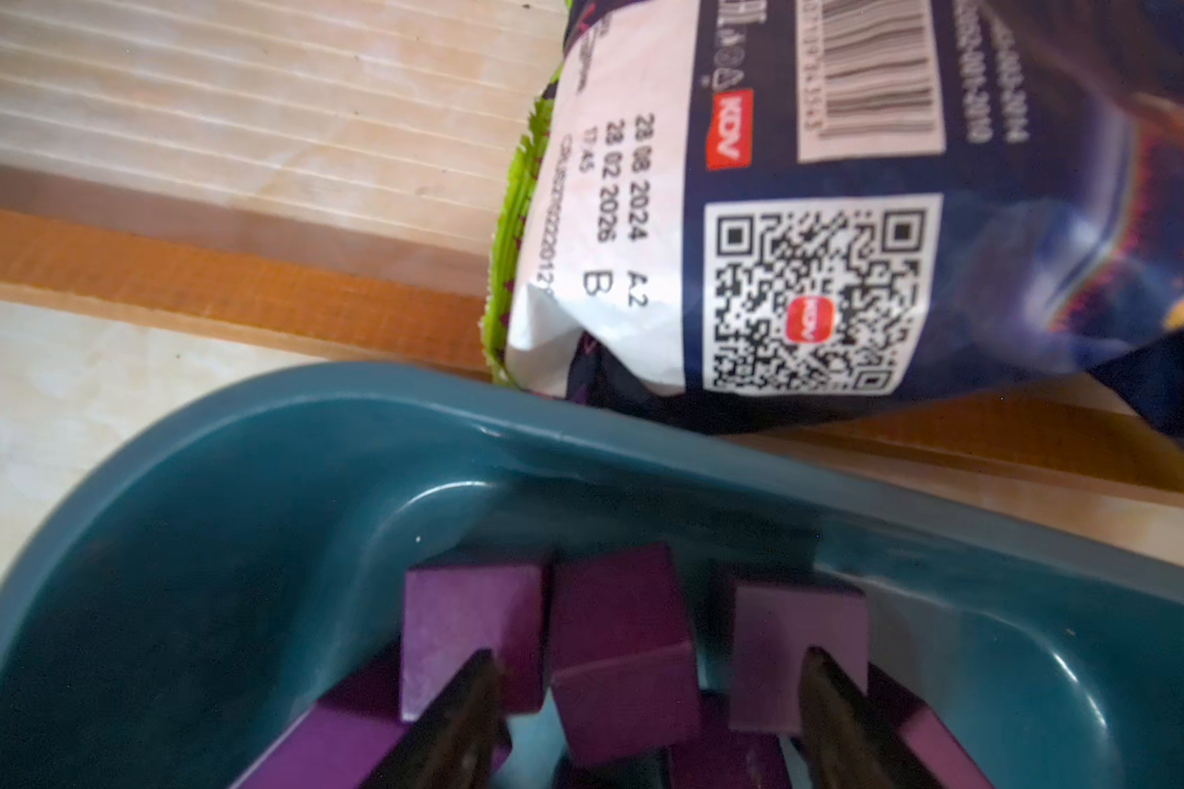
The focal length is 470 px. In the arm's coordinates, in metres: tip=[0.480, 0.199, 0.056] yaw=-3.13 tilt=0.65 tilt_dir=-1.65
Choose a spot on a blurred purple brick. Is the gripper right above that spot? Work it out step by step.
Blurred purple brick: at (623, 643)
Going straight down, the gripper lands at: (646, 676)
Offset right in the picture ≈ -0.005 m
Offset up in the picture ≈ 0.008 m
Picture right, in the arm's axes = (cos(yaw), sin(yaw)) = (cos(-3.13), sin(-3.13)) = (-1.000, -0.012)
Picture up, in the arm's axes = (-sin(yaw), cos(yaw)) = (0.012, -1.000)
Move = offset right × picture right + offset up × picture up = -0.005 × (-1.000, -0.012) + 0.008 × (0.012, -1.000) = (0.005, -0.008) m
Target = tip + move = (0.480, 0.199) + (0.005, -0.008) = (0.485, 0.191) m
Length of the move = √(0.005² + (-0.008)²) = 0.009 m
Lined up (within 0.02 m)? 0.009 < 0.02, so yes
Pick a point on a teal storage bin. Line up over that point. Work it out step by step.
Teal storage bin: at (257, 476)
Going straight down, the gripper lands at: (646, 676)
Offset right in the picture ≈ -0.069 m
Offset up in the picture ≈ 0.036 m
Picture right, in the arm's axes = (cos(yaw), sin(yaw)) = (cos(-3.13), sin(-3.13)) = (-1.000, -0.012)
Picture up, in the arm's axes = (-sin(yaw), cos(yaw)) = (0.012, -1.000)
Move = offset right × picture right + offset up × picture up = -0.069 × (-1.000, -0.012) + 0.036 × (0.012, -1.000) = (0.069, -0.035) m
Target = tip + move = (0.480, 0.199) + (0.069, -0.035) = (0.549, 0.164) m
Length of the move = √(0.069² + (-0.035)²) = 0.077 m
Lined up to begin with (within 0.02 m)? 0.077 ≥ 0.02, so no
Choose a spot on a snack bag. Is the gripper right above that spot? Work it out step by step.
Snack bag: at (842, 219)
Going straight down, the gripper lands at: (646, 676)
Offset right in the picture ≈ 0.025 m
Offset up in the picture ≈ 0.070 m
Picture right, in the arm's axes = (cos(yaw), sin(yaw)) = (cos(-3.13), sin(-3.13)) = (-1.000, -0.012)
Picture up, in the arm's axes = (-sin(yaw), cos(yaw)) = (0.012, -1.000)
Move = offset right × picture right + offset up × picture up = 0.025 × (-1.000, -0.012) + 0.070 × (0.012, -1.000) = (-0.024, -0.070) m
Target = tip + move = (0.480, 0.199) + (-0.024, -0.070) = (0.456, 0.129) m
Length of the move = √((-0.024)² + (-0.070)²) = 0.074 m
Lined up (within 0.02 m)? 0.074 ≥ 0.02, so no
